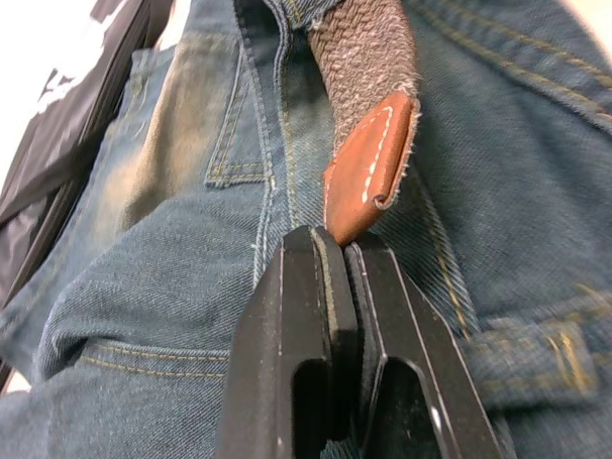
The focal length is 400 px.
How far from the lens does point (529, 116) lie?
0.354 ft

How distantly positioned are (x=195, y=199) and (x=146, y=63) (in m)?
0.221

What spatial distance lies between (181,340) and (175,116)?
0.131 m

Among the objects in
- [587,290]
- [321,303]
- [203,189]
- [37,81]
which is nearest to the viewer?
[321,303]

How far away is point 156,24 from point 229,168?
0.284 meters

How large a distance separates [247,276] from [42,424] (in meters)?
0.072

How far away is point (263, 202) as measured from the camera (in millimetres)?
125

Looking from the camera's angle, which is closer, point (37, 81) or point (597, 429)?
point (597, 429)

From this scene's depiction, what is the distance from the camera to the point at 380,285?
0.216 ft

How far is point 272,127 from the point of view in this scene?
0.138m

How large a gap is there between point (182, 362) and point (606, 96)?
0.126m

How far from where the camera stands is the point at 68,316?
0.119m

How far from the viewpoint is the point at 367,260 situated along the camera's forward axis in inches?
2.75

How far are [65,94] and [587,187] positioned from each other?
1.334ft

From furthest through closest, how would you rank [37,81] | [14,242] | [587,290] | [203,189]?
[37,81]
[14,242]
[203,189]
[587,290]

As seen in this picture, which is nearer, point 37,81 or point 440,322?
point 440,322

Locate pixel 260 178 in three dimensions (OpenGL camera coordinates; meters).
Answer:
(-0.015, 0.017, -0.131)

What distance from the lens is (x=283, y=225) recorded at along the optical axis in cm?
11.4

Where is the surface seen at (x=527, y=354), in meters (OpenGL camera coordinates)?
(0.041, -0.023, -0.074)

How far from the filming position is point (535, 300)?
89 mm

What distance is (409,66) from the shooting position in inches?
3.43

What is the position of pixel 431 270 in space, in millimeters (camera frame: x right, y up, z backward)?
(28, -9, -90)

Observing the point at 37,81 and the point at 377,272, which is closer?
the point at 377,272
